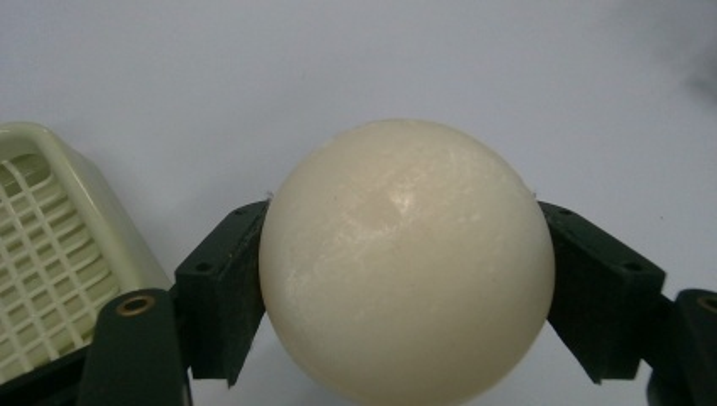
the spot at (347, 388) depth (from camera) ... 6.9 cm
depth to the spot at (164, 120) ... 21.0 cm
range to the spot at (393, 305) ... 6.7 cm
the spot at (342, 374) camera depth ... 6.8 cm
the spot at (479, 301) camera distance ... 6.8 cm
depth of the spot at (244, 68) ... 23.1 cm
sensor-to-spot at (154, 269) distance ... 16.1 cm
